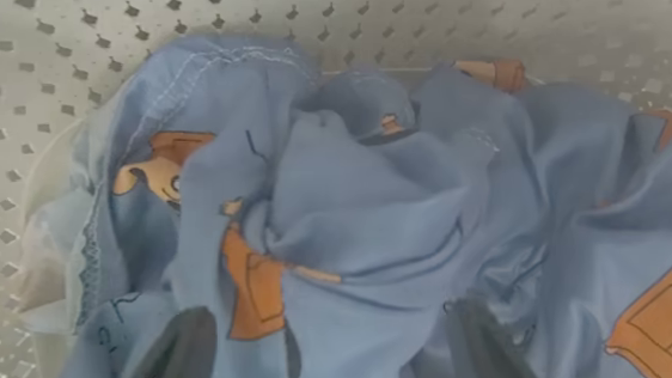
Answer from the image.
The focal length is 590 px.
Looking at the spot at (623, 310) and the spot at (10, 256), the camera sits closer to the spot at (623, 310).
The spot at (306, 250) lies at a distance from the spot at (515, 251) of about 7 cm.
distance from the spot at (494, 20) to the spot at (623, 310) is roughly 10 cm
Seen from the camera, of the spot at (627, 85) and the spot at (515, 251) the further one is the spot at (627, 85).
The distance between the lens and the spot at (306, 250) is 12 cm.
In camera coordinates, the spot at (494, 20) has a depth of 19 cm.
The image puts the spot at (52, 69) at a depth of 17 cm.
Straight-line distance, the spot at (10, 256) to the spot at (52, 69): 6 cm.
